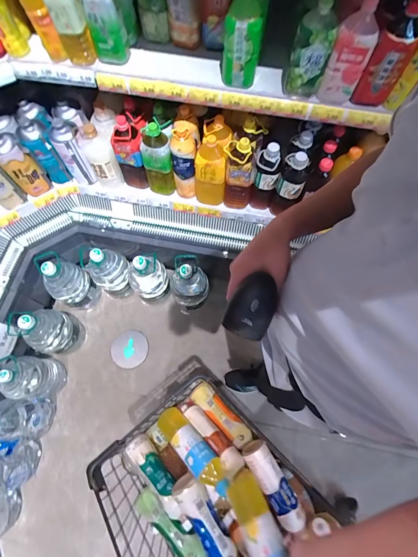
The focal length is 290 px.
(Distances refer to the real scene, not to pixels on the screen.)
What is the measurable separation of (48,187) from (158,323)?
0.80m

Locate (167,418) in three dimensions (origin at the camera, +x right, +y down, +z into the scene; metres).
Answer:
(-0.109, 0.365, 0.750)

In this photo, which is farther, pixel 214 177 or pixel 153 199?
pixel 153 199

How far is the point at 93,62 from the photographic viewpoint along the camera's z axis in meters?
0.94

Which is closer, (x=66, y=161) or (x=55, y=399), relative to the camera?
(x=66, y=161)

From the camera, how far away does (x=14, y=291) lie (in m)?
1.19

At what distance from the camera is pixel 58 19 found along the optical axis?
0.79 meters

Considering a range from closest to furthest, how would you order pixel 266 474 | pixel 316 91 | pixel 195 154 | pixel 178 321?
pixel 266 474 < pixel 316 91 < pixel 195 154 < pixel 178 321

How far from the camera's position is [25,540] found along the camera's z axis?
116.7cm

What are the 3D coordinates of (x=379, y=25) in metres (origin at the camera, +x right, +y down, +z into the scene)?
(0.394, -0.586, 0.665)

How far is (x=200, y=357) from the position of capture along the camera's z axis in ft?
4.74

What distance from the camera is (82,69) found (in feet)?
3.00

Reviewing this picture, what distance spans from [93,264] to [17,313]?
34.5cm

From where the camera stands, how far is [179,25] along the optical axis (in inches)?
37.93

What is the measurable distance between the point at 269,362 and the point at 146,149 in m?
0.86

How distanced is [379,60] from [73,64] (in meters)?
0.88

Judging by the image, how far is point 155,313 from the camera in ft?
4.94

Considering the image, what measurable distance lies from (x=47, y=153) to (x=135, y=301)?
0.79m

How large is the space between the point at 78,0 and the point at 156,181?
564mm

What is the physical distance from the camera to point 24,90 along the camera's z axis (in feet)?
3.50

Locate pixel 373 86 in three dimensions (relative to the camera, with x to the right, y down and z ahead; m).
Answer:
(0.441, -0.517, 0.772)

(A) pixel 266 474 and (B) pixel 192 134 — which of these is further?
(B) pixel 192 134

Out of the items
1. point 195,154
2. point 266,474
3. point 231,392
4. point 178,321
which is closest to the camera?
point 266,474
